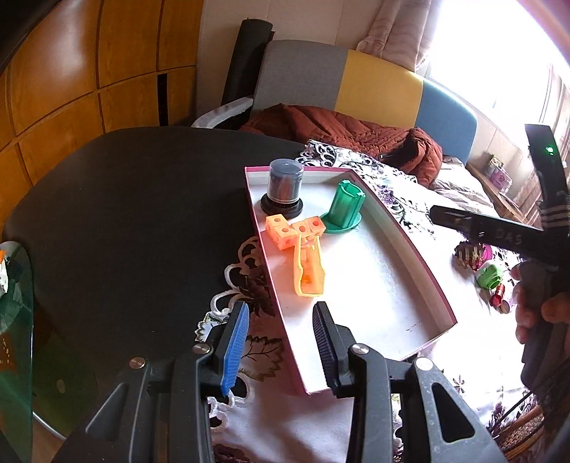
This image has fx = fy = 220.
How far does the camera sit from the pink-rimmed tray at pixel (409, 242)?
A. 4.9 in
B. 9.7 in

B

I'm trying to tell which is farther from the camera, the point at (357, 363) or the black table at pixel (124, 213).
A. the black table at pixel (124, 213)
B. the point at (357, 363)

A

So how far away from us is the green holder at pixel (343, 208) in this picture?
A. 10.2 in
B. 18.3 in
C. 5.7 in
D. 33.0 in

A

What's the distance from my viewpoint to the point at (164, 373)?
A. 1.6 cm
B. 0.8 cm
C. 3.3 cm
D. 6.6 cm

D

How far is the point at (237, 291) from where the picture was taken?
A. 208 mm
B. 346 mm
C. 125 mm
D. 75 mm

A

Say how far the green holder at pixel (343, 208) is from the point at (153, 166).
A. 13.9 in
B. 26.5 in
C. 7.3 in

A

